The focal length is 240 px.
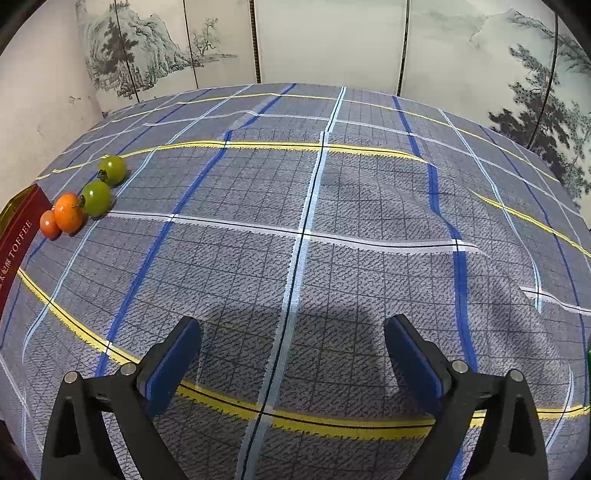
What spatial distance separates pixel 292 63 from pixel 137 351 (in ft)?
2.817

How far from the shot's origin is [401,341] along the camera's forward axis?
8.7 centimetres

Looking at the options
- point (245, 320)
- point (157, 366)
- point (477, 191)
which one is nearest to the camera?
point (157, 366)

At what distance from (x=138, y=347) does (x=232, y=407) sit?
6.5 centimetres

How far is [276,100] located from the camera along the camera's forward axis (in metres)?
0.342

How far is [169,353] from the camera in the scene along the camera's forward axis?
0.071 meters

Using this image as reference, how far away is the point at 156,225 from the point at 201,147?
4.82 inches

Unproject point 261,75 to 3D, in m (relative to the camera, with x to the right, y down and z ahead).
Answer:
(-0.121, -0.598, 0.694)

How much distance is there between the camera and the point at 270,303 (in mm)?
122

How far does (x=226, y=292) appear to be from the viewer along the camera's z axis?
0.127 meters

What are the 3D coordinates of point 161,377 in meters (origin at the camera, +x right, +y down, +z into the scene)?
(-0.047, 0.047, 0.062)

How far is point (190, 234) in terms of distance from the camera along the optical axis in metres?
0.155

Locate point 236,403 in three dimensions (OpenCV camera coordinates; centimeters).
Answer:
(-2.7, 7.5, 8.6)

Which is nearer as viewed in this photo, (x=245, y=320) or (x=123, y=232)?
(x=245, y=320)

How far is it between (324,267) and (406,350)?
68 millimetres

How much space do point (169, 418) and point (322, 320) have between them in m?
0.096

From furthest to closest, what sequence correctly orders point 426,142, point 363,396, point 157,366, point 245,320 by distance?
point 426,142, point 245,320, point 363,396, point 157,366

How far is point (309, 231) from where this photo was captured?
0.155 meters

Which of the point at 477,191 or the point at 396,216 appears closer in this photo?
the point at 396,216

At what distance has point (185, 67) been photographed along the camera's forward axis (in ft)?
2.831

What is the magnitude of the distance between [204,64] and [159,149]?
3.040 feet

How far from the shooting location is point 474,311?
10.8cm
